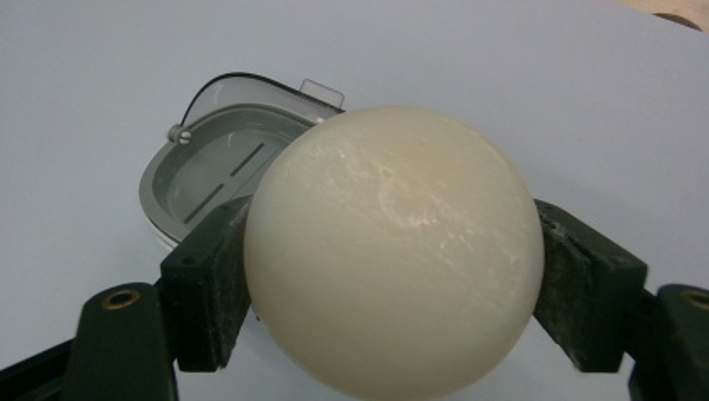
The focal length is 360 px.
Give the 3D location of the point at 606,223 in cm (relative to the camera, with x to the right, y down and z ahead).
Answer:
(13.0, 1.2, 18.6)

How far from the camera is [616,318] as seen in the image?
69 mm

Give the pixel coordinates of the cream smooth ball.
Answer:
(393, 251)

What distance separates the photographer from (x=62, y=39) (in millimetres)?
281

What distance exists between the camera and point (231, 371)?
0.18 meters

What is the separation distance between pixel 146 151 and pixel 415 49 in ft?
0.61

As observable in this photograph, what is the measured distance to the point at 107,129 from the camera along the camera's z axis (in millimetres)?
241

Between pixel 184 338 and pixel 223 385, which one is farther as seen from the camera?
pixel 223 385

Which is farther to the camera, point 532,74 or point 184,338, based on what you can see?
point 532,74

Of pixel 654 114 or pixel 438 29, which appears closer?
pixel 654 114

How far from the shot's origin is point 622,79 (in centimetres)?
21.7

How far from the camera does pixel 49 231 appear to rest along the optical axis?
0.22 metres

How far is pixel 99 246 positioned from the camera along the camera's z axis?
0.21 meters

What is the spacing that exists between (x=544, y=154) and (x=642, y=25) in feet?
0.39

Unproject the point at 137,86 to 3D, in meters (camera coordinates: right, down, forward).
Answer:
(-0.152, -0.080, 0.253)

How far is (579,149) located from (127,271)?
262mm

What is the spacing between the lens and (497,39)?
236 millimetres

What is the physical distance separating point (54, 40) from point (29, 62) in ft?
0.08
